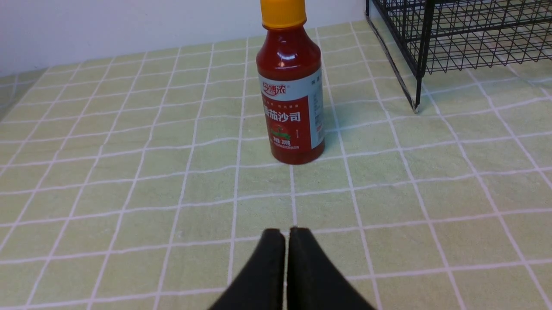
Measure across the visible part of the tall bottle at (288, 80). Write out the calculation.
Physical size ~ 5.0 cm
Edges: (260, 84), (323, 77)
Apparent size = sqrt((323 - 260)**2 + (84 - 77)**2) = 63 px
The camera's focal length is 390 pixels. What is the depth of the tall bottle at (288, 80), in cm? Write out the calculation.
Depth = focal length * physical size / apparent size = 390 * 5.0 / 63 = 31.0 cm
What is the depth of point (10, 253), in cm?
31.3
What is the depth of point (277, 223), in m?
0.301
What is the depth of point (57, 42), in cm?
55.3
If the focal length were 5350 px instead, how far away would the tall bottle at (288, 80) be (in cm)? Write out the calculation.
Depth = focal length * physical size / apparent size = 5350 * 5.0 / 63 = 424.6 cm
